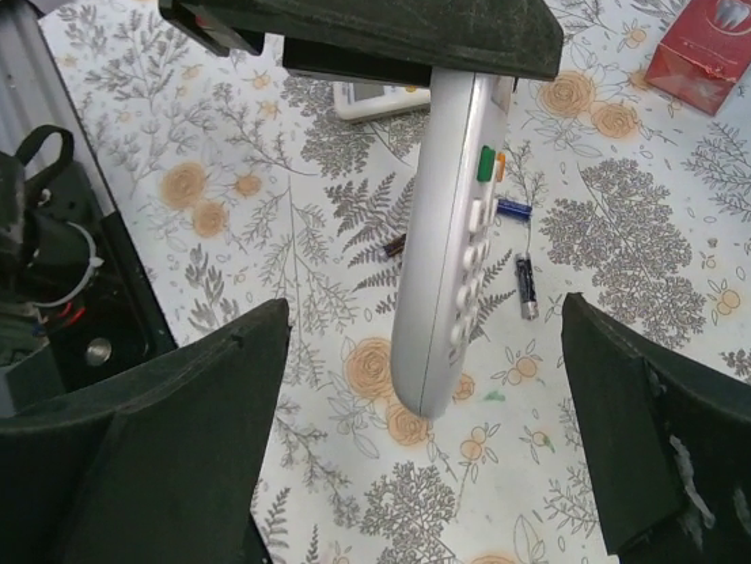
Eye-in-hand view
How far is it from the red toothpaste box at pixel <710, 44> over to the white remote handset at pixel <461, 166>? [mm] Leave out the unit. 281
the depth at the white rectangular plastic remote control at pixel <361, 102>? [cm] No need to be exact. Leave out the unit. 39
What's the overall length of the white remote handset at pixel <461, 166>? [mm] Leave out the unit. 94
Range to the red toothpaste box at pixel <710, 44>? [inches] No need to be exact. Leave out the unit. 13
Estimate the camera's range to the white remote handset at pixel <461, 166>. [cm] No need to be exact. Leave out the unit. 14
